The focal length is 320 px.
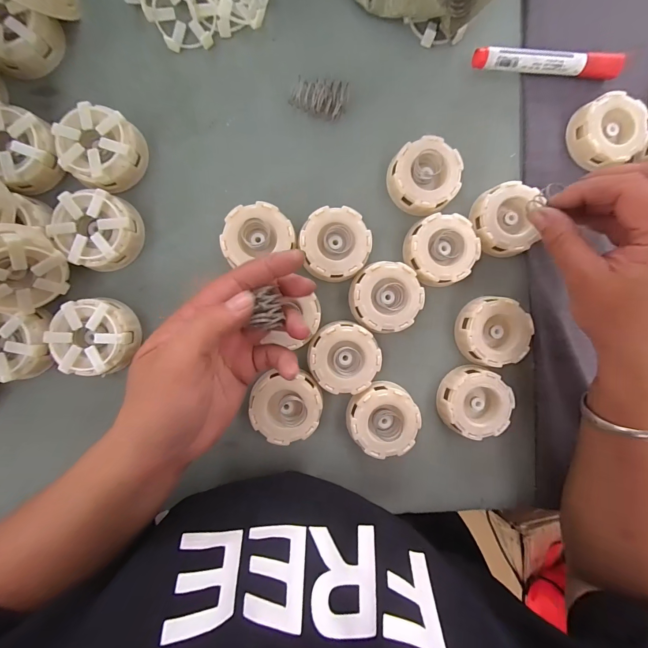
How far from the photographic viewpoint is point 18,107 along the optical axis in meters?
0.240

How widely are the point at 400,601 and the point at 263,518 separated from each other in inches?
3.87

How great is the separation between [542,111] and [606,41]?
0.348ft

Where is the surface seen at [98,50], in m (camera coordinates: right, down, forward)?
(-0.185, -0.225, 0.256)

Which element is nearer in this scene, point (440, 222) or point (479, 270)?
point (440, 222)

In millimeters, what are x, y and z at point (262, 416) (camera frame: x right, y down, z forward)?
(-51, 76, 271)

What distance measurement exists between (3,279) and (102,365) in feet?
0.278

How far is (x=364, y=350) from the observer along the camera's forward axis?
276 mm

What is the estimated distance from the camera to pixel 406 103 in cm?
28.3

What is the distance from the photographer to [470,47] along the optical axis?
0.927 ft

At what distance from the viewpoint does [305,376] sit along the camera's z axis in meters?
0.280

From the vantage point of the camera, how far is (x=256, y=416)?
0.884 feet

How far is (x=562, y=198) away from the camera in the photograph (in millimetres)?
230

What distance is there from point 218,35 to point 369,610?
0.427 meters

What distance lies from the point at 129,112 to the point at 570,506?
1.650ft

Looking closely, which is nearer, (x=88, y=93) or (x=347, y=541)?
(x=347, y=541)

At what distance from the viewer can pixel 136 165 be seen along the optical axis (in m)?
0.258

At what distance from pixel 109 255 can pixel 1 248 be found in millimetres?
60

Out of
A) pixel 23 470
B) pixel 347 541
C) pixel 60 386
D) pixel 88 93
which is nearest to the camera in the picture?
pixel 347 541

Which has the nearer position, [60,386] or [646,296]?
[646,296]

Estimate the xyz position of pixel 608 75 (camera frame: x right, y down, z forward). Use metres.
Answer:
(0.254, -0.222, 0.280)

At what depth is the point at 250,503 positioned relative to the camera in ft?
0.774

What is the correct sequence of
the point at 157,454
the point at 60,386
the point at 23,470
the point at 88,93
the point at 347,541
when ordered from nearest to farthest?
the point at 157,454 < the point at 347,541 < the point at 88,93 < the point at 60,386 < the point at 23,470
